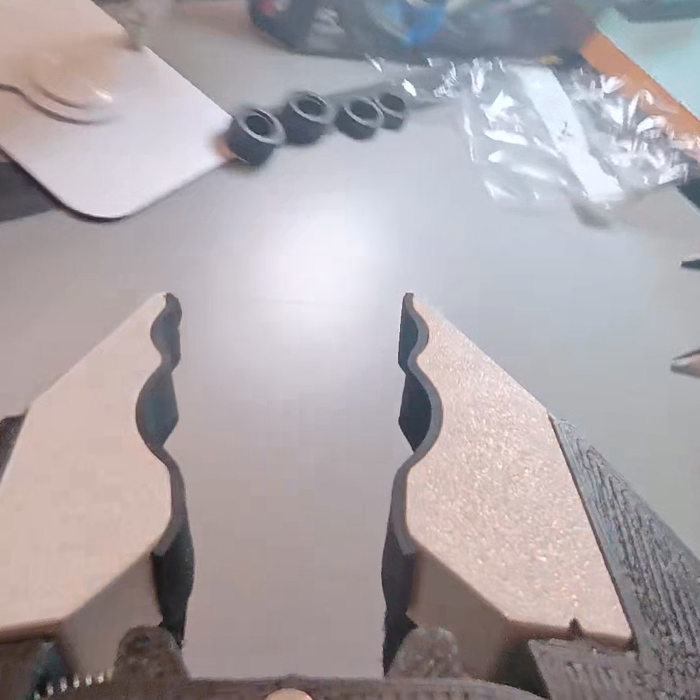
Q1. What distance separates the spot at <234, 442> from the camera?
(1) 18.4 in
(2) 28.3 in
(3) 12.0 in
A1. 3

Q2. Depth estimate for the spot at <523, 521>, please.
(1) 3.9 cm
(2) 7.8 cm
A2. 2

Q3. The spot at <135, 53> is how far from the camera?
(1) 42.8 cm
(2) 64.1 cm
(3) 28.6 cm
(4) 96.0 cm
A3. 1

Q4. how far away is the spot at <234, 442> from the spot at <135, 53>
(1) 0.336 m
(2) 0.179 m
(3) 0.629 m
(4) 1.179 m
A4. 1

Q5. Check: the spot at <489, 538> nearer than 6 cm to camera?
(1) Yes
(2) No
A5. 2

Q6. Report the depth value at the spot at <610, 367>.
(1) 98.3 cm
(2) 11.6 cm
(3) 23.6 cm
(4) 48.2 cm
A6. 4

